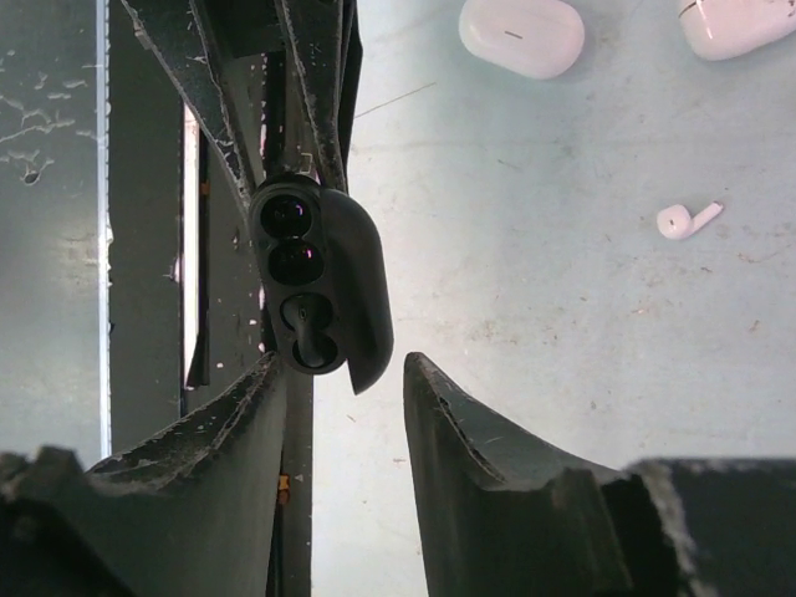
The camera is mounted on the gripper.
To get the tiny white stemmed plastic earbud seen at (687,220) onto the small black earbud seen at (311,333), is the required image direction down or up? Format: JSON
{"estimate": "down"}
Could you work out how the tiny white stemmed plastic earbud seen at (687,220) must move to reach the black oval plastic charging case seen at (317,280), in terms of the camera's left/right, up/down and forward/back? (in centimeters) Use signs: + is right and down and forward. Format: JSON
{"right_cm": -18.3, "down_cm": 3.5, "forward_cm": -11.7}
To put the small black earbud seen at (311,333) where the tiny white stemmed plastic earbud seen at (687,220) is, should it go right or left in the photo? Format: JSON
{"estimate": "right"}
depth relative to the camera, the tiny white stemmed plastic earbud seen at (687,220) vs the small black earbud seen at (311,333): farther or closer? Format: JSON
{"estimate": "farther"}
